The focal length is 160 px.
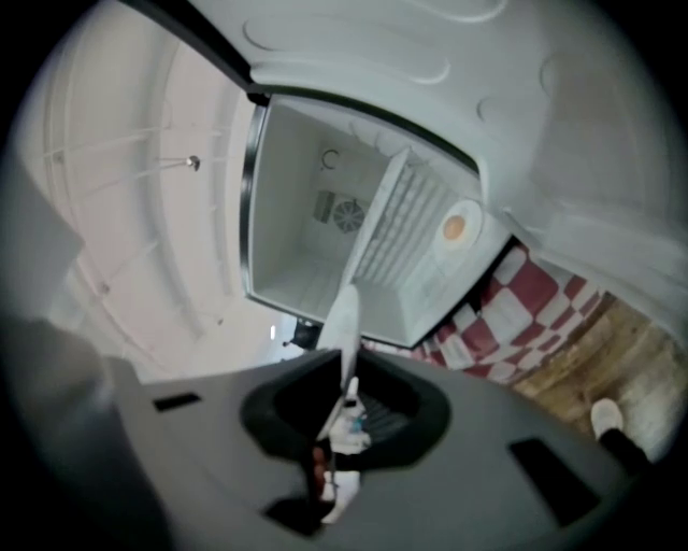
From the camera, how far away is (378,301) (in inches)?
18.28

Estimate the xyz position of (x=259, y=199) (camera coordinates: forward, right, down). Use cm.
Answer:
(23.4, -14.2, -11.5)

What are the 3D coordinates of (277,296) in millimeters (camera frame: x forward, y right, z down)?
(356, -159, 60)

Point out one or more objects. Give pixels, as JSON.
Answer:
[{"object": "plate", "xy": [342, 320]}]

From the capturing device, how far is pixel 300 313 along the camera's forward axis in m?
0.350

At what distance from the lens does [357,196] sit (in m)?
0.395

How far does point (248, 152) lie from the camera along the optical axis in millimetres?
183

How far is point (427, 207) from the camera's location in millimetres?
388

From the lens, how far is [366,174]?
0.364 metres

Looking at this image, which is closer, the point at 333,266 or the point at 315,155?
the point at 315,155

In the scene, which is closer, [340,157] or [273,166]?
[273,166]

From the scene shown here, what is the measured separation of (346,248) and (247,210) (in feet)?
0.978

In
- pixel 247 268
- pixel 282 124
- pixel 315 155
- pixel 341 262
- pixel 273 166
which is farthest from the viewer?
pixel 341 262

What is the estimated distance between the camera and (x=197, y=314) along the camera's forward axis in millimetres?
2431

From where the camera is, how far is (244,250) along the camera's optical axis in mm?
274

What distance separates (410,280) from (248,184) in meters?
0.463

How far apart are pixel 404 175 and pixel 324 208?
224 millimetres

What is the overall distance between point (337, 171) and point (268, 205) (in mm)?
202
